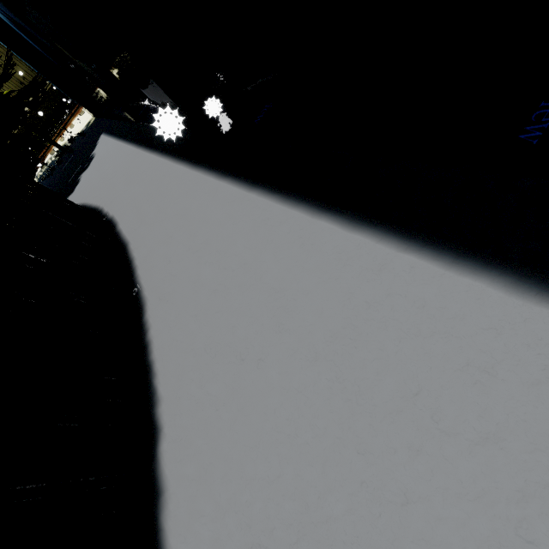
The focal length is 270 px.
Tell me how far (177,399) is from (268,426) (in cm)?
83

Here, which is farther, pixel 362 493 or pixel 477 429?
pixel 362 493

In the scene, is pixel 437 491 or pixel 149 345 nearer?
pixel 437 491

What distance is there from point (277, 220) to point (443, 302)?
136 cm

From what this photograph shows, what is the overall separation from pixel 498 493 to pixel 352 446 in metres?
0.54

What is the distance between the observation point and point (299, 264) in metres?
1.95

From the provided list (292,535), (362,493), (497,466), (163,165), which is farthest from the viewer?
(163,165)

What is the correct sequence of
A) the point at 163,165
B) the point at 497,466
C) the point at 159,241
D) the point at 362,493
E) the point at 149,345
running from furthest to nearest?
the point at 163,165
the point at 159,241
the point at 149,345
the point at 362,493
the point at 497,466

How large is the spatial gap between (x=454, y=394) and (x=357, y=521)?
690 millimetres

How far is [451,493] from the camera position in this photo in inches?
41.6

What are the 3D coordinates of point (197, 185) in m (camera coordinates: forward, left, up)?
(3.38, 0.95, 1.09)

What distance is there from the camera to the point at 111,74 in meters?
6.62

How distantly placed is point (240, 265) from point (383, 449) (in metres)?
1.58

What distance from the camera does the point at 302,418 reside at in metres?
1.50

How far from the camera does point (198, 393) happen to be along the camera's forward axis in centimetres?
198

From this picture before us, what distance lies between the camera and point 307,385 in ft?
5.12

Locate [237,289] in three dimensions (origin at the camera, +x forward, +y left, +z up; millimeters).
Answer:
(2217, 301, -121)

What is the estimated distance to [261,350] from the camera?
6.02ft

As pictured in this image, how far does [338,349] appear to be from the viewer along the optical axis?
1534mm

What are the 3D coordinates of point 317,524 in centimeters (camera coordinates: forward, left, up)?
(126, -20, -115)

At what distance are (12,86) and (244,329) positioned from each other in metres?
20.4

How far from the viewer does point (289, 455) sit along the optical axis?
1.45 meters
